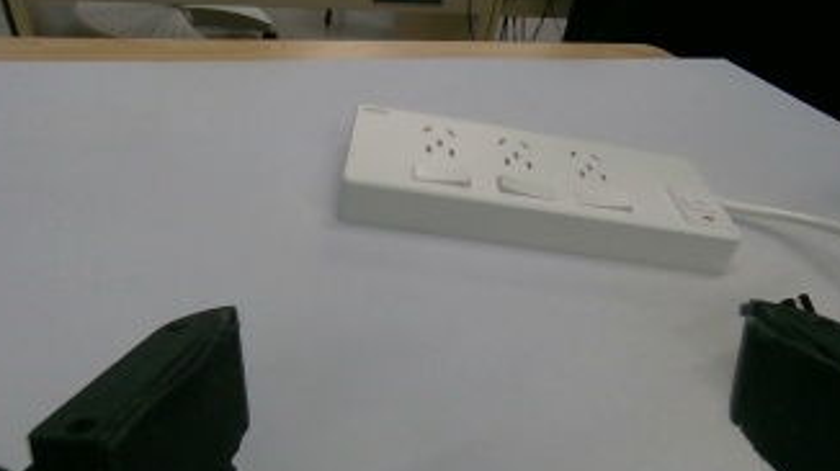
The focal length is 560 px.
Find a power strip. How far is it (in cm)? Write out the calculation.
Location: (447, 176)
Opposite edges: (348, 162), (728, 216)
Size in pixels = sqrt((728 - 348)^2 + (216 - 162)^2) = 384 px
Physical size: about 20.7 cm
Distance from the camera = focal length * physical size / size in pixels = 560 * 20.7 / 384 = 30.2 cm
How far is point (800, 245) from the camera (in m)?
0.352
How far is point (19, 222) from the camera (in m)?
0.241
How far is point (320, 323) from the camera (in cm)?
23.0
